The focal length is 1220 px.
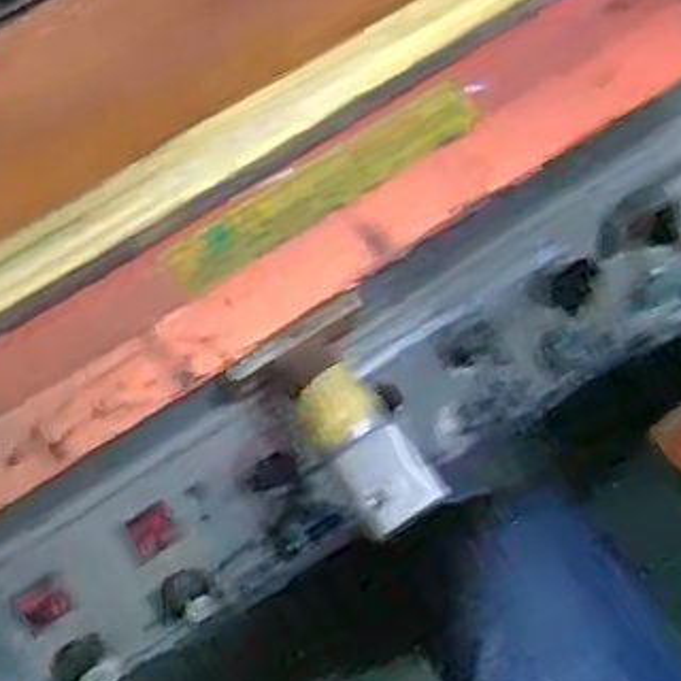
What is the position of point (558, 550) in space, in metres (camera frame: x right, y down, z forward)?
(0.124, 0.119, 0.695)

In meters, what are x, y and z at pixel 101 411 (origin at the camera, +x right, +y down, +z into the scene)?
(-0.081, 0.024, 0.407)

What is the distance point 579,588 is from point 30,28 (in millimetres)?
422

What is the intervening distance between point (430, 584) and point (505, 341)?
0.158m

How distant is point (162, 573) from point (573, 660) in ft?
0.817

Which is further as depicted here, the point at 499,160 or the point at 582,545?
the point at 582,545

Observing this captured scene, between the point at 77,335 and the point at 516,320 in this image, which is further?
the point at 516,320

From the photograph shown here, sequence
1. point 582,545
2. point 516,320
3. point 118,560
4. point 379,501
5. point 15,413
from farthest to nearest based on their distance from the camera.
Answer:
point 582,545, point 516,320, point 118,560, point 379,501, point 15,413

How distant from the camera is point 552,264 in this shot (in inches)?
24.10

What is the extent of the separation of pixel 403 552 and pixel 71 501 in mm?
236

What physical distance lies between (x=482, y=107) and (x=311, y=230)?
0.242 ft

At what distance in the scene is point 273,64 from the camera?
1.643 ft

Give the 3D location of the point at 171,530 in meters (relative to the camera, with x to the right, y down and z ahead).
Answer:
(-0.080, 0.090, 0.572)

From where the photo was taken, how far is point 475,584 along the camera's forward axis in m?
0.697

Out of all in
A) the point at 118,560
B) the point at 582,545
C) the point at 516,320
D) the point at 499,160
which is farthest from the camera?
the point at 582,545

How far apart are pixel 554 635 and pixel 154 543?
0.818ft

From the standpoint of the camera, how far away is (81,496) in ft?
1.764

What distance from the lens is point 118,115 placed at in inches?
19.65

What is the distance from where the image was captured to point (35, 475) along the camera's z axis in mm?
399

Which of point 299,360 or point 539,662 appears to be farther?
point 539,662

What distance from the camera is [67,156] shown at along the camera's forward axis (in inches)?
19.76

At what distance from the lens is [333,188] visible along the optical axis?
0.435 metres

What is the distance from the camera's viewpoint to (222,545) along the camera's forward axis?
0.588 metres
